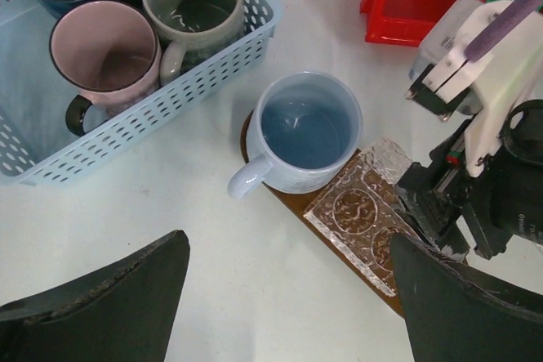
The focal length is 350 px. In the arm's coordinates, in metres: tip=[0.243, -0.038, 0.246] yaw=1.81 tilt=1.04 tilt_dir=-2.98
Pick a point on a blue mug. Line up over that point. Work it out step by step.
Blue mug: at (307, 131)
Spot straight below the gripper: (265, 250)
Error right in the image ≈ 0.041 m
Error up in the image ≈ 0.122 m
Image right, in the arm's axes = (cos(yaw), sin(yaw)) = (cos(1.81), sin(1.81)) = (-0.237, 0.972)
Image up, in the arm's axes = (-sin(yaw), cos(yaw)) = (-0.972, -0.237)
Move = error right × image right + error up × image up = 0.041 × (-0.237, 0.972) + 0.122 × (-0.972, -0.237) = (-0.128, 0.011) m
New position = tip + move = (0.243, -0.038) + (-0.128, 0.011) = (0.115, -0.027) m
Distance to move = √((-0.128)² + 0.011²) = 0.128 m
Lined up before the move (within 0.02 m)? 0.128 ≥ 0.02, so no
